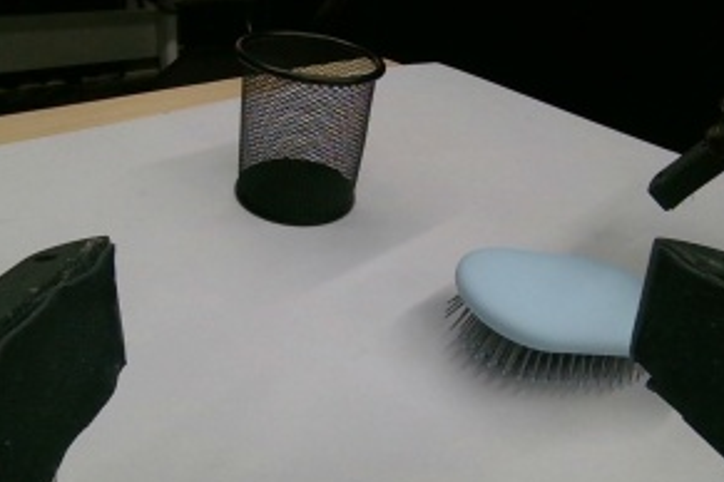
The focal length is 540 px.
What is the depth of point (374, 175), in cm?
42.1
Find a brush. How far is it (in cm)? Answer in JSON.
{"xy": [543, 306], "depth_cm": 25.5}
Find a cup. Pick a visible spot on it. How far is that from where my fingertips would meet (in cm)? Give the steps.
Where the fingertips would meet: pixel (388, 294), depth ~ 11.4 cm
Cup: pixel (309, 192), depth ~ 33.7 cm
Ahead = object depth - fingertip depth = 33.7 - 11.4 = 22.3 cm
Right of the fingertips ~ -3.0 cm
Down from the fingertips ~ -4.8 cm
Distance = sqrt(ahead**2 + right**2 + down**2) = sqrt(22.3**2 + (-3.0)**2 + (-4.8)**2) = 23.0 cm
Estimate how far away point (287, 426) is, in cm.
22.7
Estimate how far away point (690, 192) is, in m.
0.320
